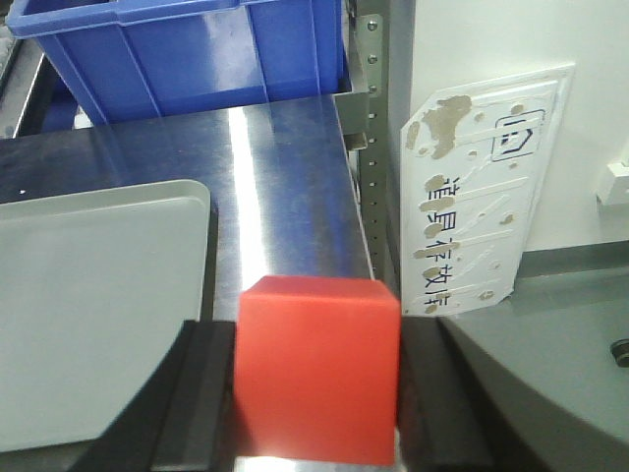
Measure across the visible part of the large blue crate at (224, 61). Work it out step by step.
True size ≈ 31.8 cm
Endpoints: (51, 61), (342, 61)
Apparent size = 342 - 51 = 291 px
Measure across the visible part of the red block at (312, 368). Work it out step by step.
True size ≈ 3.2 cm
Endpoints: (235, 365), (397, 373)
Apparent size = sqrt((397 - 235)^2 + (373 - 365)^2) = 162 px
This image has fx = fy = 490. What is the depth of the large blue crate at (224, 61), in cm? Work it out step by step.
Depth = focal length * true size / apparent size = 490 * 31.8 / 291 = 53.5 cm
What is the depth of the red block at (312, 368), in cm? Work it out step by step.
Depth = focal length * true size / apparent size = 490 * 3.2 / 162 = 9.7 cm
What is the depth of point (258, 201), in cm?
46.6
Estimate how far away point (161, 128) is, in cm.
56.9
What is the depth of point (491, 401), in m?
0.078
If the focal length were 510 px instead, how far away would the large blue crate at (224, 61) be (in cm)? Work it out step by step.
Depth = focal length * true size / apparent size = 510 * 31.8 / 291 = 55.7 cm
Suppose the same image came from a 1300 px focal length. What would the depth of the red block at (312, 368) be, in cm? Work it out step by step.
Depth = focal length * true size / apparent size = 1300 * 3.2 / 162 = 25.7 cm
